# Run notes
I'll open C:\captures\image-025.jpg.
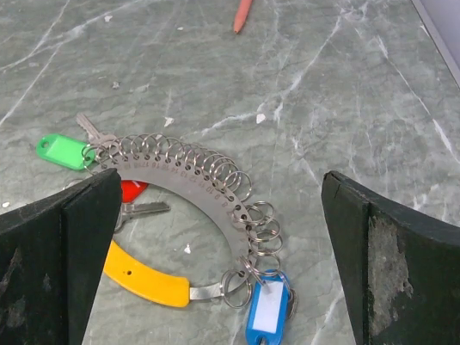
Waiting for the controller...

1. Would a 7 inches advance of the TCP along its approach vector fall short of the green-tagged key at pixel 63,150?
No
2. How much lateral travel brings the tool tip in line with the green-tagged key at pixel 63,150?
About 5.1 inches left.
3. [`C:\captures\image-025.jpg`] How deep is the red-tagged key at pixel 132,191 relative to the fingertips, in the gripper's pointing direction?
Approximately 1.7 inches.
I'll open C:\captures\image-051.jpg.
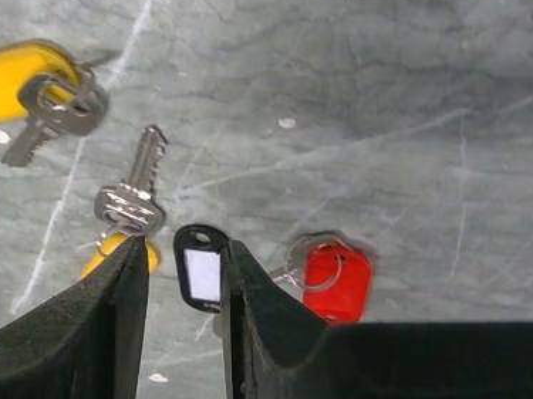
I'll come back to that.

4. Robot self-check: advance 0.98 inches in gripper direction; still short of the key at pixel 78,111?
Yes
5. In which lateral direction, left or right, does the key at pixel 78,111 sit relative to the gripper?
Going by the photo, left.
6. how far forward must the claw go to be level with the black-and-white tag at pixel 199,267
I'd say 1.0 inches.
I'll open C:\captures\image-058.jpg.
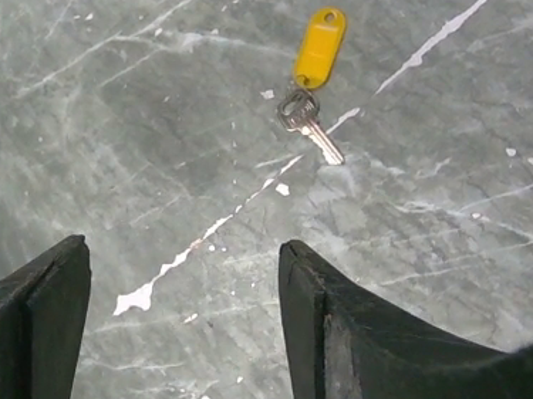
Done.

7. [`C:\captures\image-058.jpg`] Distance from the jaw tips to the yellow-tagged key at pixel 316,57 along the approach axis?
About 7.1 inches, forward only.
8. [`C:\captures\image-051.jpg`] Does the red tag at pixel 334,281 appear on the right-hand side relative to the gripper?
Yes
